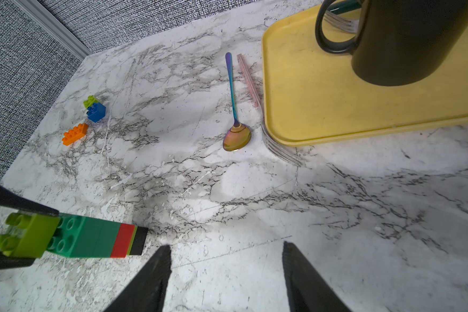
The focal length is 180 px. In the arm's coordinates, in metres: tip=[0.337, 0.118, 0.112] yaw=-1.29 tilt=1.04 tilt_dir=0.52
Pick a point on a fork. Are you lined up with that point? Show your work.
Fork: at (282, 151)
Going straight down, the gripper lands at: (264, 262)
Offset right in the image ≈ 0.032 m
Offset up in the image ≈ 0.108 m
Image right, in the arm's axes = (cos(yaw), sin(yaw)) = (cos(-1.29), sin(-1.29)) = (0.277, -0.961)
Image up, in the arm's axes = (-sin(yaw), cos(yaw)) = (0.961, 0.277)
Move = offset right × image right + offset up × image up = 0.032 × (0.277, -0.961) + 0.108 × (0.961, 0.277) = (0.113, -0.001) m
Goal = tip + move = (0.337, 0.118) + (0.113, -0.001) = (0.450, 0.117) m
Distance to move = √(0.113² + (-0.001)²) = 0.113 m
Lined up (within 0.02 m)? 0.113 ≥ 0.02, so no
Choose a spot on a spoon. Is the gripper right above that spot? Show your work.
Spoon: at (237, 138)
Going straight down, the gripper lands at: (264, 262)
Offset right in the image ≈ -0.018 m
Offset up in the image ≈ 0.130 m
Image right, in the arm's axes = (cos(yaw), sin(yaw)) = (cos(-1.29), sin(-1.29)) = (0.277, -0.961)
Image up, in the arm's axes = (-sin(yaw), cos(yaw)) = (0.961, 0.277)
Move = offset right × image right + offset up × image up = -0.018 × (0.277, -0.961) + 0.130 × (0.961, 0.277) = (0.120, 0.053) m
Goal = tip + move = (0.337, 0.118) + (0.120, 0.053) = (0.457, 0.171) m
Distance to move = √(0.120² + 0.053²) = 0.131 m
Lined up (within 0.02 m)? 0.131 ≥ 0.02, so no
